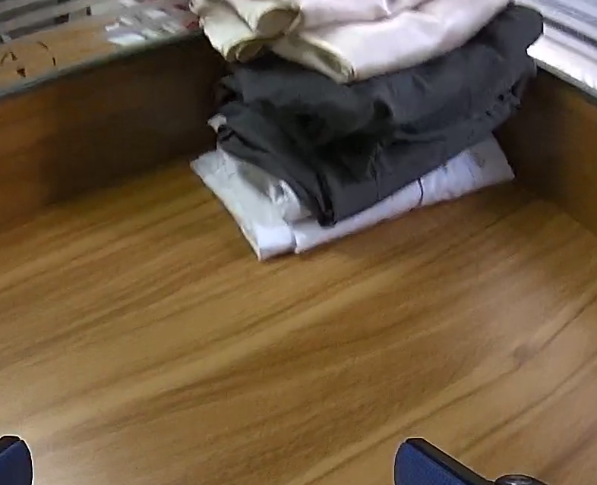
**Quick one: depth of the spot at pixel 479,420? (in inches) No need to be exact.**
15 inches.

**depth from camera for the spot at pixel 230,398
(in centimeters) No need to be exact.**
40 centimeters.

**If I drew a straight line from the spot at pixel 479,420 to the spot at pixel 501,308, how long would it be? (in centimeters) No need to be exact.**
12 centimeters.

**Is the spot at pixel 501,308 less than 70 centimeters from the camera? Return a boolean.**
True

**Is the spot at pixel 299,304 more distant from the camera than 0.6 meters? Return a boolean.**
False

